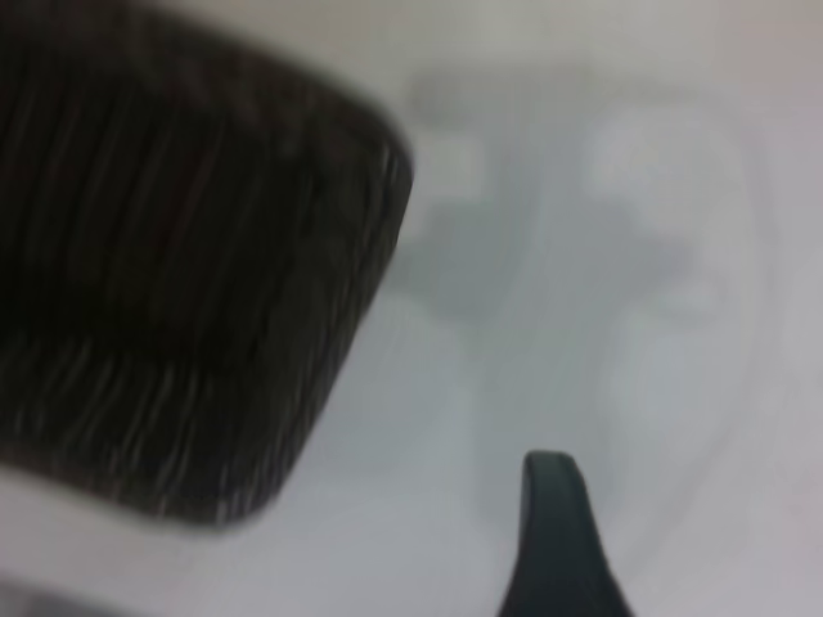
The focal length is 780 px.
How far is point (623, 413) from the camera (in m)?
0.417
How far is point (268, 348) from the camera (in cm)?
35.7
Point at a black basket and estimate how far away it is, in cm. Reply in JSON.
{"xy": [203, 202], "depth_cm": 37.9}
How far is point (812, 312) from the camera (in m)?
0.407
